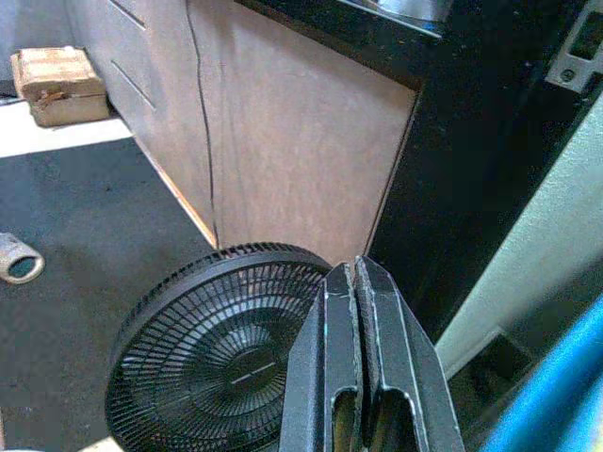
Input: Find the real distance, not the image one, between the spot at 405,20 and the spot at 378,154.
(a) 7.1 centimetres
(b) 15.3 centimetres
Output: b
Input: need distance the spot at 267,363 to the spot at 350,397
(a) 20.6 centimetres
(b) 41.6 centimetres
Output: b
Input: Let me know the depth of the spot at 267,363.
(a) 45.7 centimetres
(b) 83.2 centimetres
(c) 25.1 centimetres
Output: a
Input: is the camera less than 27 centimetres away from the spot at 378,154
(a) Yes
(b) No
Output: b
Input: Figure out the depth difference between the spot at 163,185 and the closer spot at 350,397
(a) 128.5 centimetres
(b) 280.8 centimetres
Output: a
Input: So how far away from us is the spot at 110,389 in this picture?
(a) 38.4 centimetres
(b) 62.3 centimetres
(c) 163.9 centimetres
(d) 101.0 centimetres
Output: a
